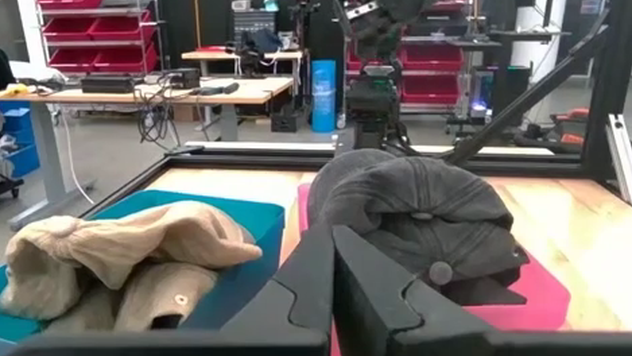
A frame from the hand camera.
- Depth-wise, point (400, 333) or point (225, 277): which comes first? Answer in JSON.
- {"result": "point (400, 333)"}
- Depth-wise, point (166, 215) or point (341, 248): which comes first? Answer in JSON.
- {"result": "point (341, 248)"}
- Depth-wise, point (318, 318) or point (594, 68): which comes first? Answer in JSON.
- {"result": "point (318, 318)"}
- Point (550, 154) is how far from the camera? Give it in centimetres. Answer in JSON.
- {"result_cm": 83.0}
